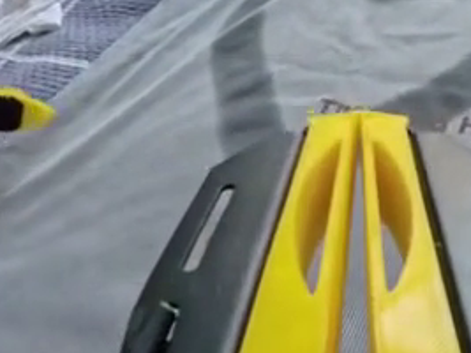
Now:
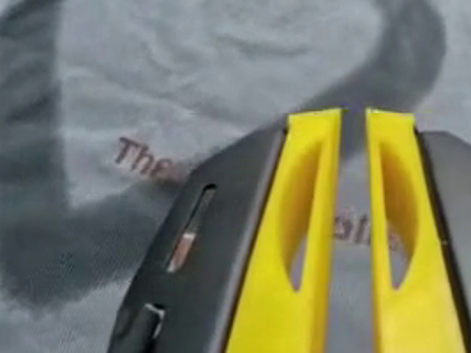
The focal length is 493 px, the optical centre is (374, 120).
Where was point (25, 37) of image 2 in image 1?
[236, 51]
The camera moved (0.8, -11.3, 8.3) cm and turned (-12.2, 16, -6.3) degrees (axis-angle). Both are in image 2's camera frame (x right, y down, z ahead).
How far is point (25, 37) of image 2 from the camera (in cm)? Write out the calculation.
Same point in image 1: (236, 51)
Lens distortion: too large to triangulate
Depth ≈ 28.0 cm
